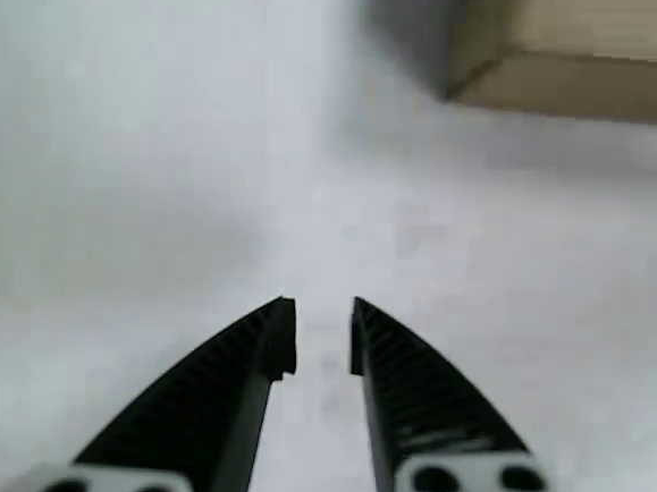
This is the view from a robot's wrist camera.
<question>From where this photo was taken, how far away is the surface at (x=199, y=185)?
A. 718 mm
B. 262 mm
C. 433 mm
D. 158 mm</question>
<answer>D</answer>
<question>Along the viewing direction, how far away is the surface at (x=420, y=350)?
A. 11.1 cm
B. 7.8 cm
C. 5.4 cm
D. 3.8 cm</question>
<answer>A</answer>
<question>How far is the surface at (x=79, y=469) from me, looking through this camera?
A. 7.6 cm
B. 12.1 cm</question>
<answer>A</answer>
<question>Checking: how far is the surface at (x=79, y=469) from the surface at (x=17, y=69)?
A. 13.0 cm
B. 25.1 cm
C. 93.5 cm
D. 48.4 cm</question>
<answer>A</answer>
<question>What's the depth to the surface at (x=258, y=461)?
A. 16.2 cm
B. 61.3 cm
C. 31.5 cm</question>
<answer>A</answer>
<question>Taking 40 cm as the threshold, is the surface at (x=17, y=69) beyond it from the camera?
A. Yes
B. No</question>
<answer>B</answer>
